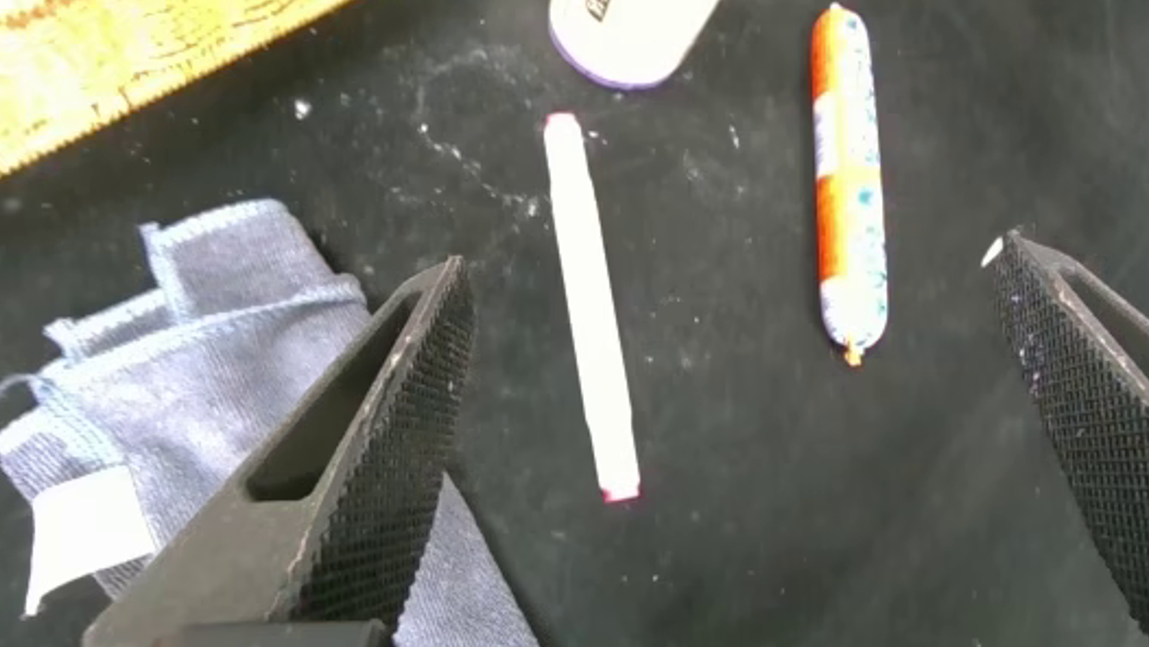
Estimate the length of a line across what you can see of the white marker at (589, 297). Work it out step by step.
Real size ≈ 15.5 cm
Edges: (560, 115), (621, 499)
Size in the image = √((621 - 560)² + (499 - 115)²) = 389 px
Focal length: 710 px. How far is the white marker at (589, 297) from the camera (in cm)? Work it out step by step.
Distance = focal length · real size / size in the image = 710 · 15.5 / 389 = 28.3 cm
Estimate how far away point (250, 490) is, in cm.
7.4
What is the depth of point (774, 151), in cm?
33.0
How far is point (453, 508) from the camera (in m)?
0.228
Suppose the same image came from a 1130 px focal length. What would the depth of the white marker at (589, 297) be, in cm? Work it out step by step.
Distance = focal length · real size / size in the image = 1130 · 15.5 / 389 = 45.0 cm
